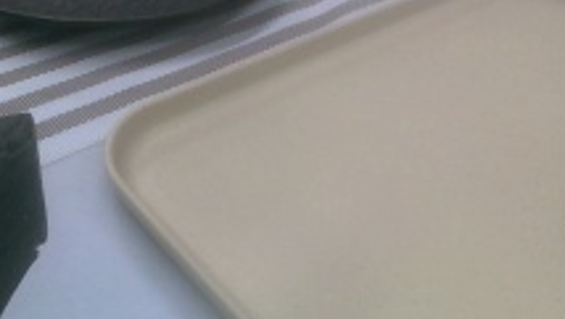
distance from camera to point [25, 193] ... 0.08 m.
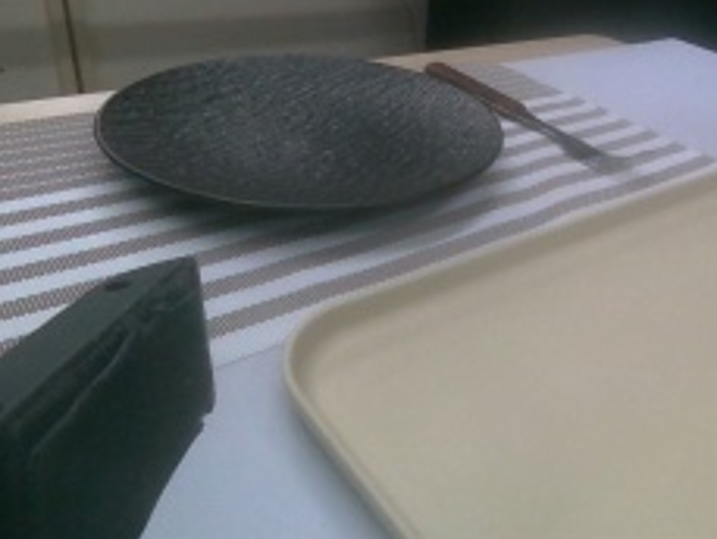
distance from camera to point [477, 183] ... 0.36 m.
